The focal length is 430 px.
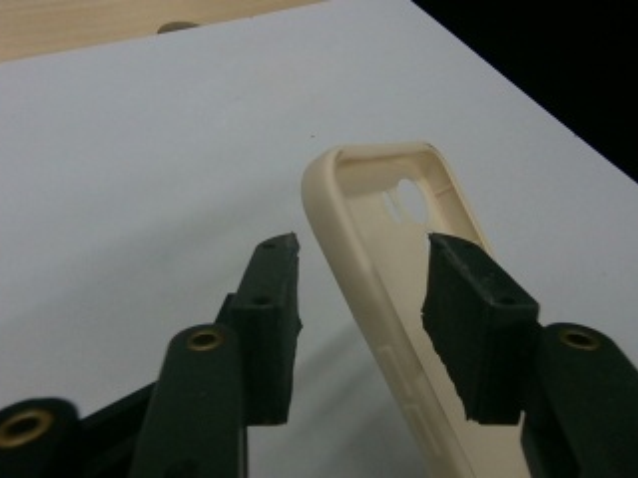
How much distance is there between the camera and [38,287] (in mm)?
201

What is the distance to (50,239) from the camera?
215 mm

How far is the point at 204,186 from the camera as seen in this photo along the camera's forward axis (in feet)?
0.85

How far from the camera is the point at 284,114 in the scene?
308 mm

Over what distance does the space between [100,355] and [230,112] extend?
176 millimetres

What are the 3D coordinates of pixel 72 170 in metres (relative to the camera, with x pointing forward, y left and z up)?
(0.240, 0.135, 0.038)

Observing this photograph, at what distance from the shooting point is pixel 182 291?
21.9 cm

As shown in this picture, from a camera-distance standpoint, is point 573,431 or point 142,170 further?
point 142,170

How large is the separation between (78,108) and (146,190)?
2.89 inches

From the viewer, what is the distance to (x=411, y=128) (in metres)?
0.34

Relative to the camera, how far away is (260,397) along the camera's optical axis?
0.252 feet

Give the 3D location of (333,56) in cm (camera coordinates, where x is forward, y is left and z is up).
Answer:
(36.1, -1.3, 15.3)

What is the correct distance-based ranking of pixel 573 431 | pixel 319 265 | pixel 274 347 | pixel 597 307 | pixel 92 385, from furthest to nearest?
pixel 597 307, pixel 319 265, pixel 92 385, pixel 274 347, pixel 573 431

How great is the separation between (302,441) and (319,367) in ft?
0.12

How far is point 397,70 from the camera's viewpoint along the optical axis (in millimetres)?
375

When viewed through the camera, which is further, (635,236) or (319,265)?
(635,236)

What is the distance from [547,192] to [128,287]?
0.31 metres

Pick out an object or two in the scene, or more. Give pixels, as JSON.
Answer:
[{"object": "phone case", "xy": [345, 212]}]
